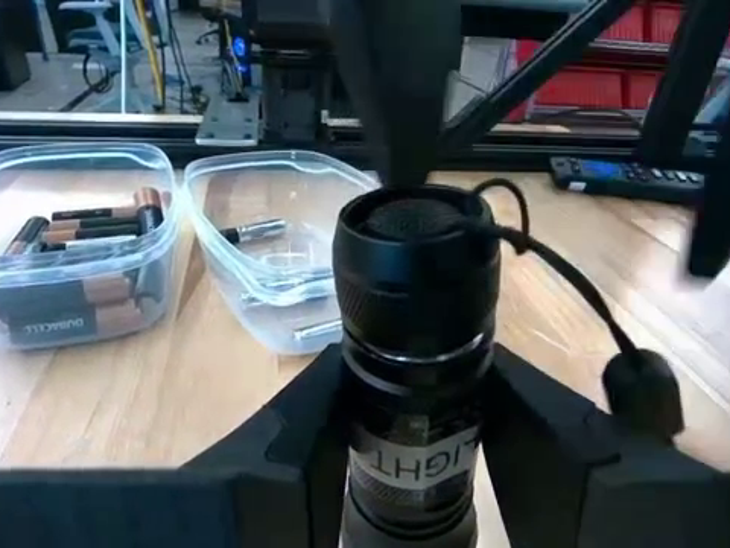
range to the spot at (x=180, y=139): 0.40 m.
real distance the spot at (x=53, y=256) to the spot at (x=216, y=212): 0.13 m.
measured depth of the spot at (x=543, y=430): 0.07 m.
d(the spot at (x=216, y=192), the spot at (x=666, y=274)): 0.29 m.
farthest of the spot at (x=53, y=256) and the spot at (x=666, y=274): The spot at (x=666, y=274).
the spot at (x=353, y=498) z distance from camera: 0.10 m.
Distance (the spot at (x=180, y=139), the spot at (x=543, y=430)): 0.40 m.
